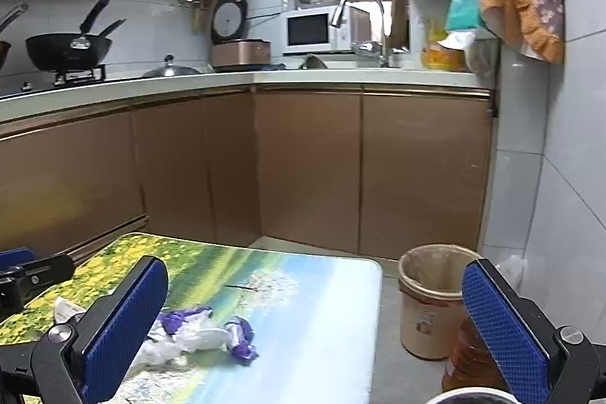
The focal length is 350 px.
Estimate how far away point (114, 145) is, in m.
0.796
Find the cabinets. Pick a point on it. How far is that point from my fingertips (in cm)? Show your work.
Where the fingertips would meet: at (317, 254), depth ~ 12.9 cm
Cabinets: at (307, 170), depth ~ 134.9 cm
Ahead = object depth - fingertip depth = 134.9 - 12.9 = 122.0 cm
Right of the fingertips ~ -3.2 cm
Down from the fingertips ~ 0.6 cm
Straight-line distance = sqrt(ahead**2 + right**2 + down**2) = sqrt(122.0**2 + (-3.2)**2 + 0.6**2) = 122.0 cm
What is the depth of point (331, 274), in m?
0.586
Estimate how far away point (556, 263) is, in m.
0.582
